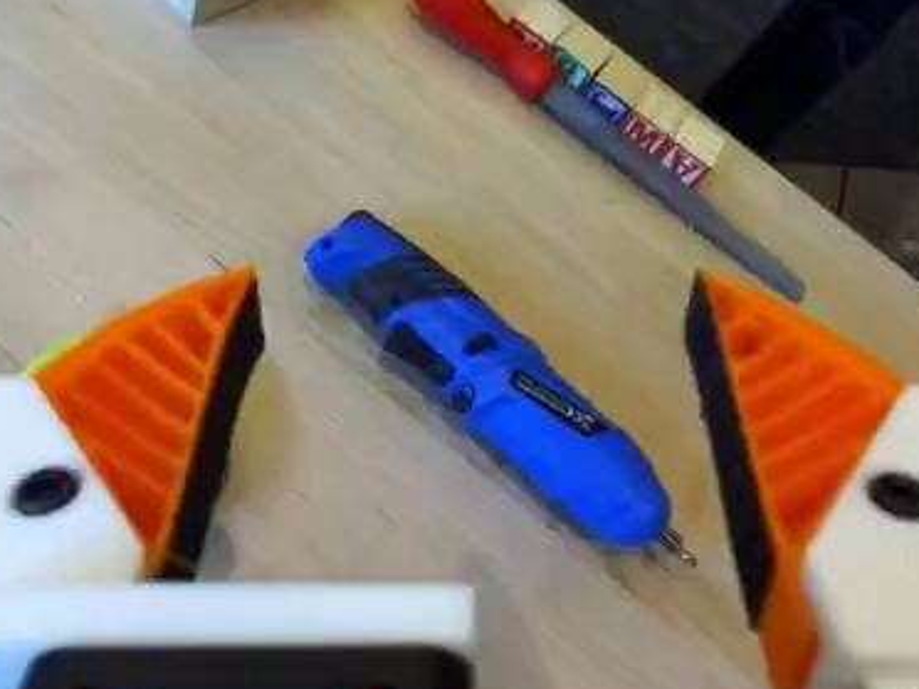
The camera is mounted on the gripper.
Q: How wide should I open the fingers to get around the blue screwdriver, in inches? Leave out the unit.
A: 1.9
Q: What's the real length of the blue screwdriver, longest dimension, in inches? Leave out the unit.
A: 9.3
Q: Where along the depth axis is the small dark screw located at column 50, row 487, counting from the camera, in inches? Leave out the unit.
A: 4.7
